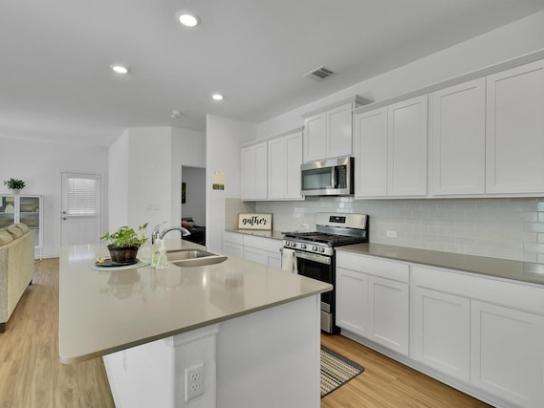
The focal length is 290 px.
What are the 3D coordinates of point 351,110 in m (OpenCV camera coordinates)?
(0.81, -0.95, 2.91)

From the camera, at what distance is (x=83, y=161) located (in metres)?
6.70

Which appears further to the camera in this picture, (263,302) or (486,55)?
(486,55)

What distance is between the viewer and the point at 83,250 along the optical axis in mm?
2461

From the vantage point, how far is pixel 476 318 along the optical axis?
1.78 metres

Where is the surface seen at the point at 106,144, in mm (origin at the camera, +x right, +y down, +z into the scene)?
(-3814, -1368, 6634)

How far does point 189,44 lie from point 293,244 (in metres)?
2.12

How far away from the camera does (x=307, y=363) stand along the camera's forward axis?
4.59 feet

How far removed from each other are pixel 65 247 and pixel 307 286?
7.44 feet

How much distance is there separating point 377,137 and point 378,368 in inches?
77.3

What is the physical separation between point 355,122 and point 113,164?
18.3ft

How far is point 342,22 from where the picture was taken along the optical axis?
213cm

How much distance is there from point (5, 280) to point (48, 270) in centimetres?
293

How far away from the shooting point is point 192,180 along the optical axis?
753 centimetres

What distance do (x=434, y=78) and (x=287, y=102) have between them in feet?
5.91

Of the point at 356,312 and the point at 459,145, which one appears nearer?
the point at 459,145

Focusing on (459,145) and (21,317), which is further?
(21,317)

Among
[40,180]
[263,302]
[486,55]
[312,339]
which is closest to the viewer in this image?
[263,302]

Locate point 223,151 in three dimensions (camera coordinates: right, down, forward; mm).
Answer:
(-763, -824, 4491)

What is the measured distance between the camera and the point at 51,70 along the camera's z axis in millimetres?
2931

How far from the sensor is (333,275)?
266 cm

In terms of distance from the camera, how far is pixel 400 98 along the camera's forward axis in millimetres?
2469

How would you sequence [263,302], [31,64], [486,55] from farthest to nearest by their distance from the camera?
[31,64], [486,55], [263,302]
